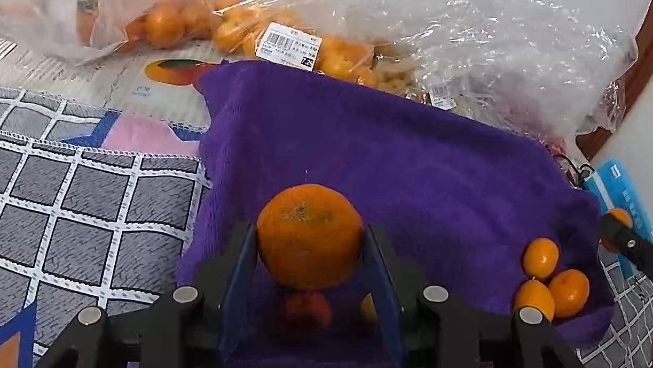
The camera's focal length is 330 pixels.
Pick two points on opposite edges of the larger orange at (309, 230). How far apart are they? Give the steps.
Real span: about 4.0 cm
Edge pixels: (308, 184), (312, 289)
Span in pixels = sqrt((312 - 308)^2 + (289 - 184)^2) = 105 px
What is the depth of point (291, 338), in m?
0.133
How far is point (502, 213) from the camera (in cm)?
24.9
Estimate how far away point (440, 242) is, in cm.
20.9
